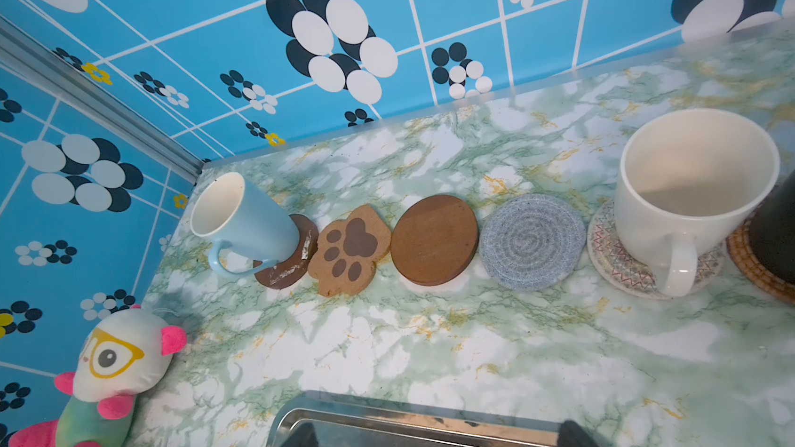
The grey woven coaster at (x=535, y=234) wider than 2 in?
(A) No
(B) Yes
B
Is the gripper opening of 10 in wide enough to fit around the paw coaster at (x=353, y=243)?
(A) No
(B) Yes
B
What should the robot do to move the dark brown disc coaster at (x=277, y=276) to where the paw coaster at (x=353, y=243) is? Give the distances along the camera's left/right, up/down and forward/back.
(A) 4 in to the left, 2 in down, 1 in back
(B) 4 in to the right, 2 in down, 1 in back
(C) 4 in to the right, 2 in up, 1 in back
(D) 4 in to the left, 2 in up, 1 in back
C
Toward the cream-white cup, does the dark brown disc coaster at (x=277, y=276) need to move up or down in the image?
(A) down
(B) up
B
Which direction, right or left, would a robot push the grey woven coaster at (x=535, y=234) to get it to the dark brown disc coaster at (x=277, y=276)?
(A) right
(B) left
B
